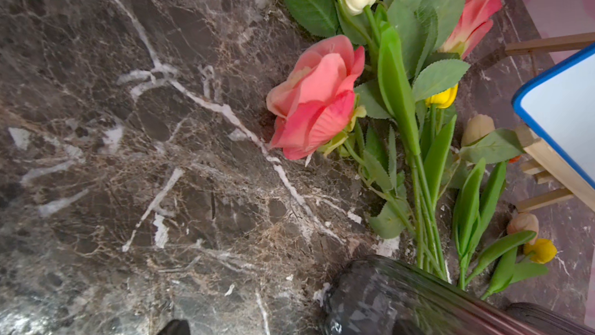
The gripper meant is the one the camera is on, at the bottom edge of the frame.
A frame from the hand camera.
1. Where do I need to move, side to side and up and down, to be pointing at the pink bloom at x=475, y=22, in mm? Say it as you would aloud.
right one hundred seventy-eight millimetres / up one hundred three millimetres
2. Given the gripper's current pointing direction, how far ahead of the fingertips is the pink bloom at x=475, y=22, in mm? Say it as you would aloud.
two hundred twenty-eight millimetres
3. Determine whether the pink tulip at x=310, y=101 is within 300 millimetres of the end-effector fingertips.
yes
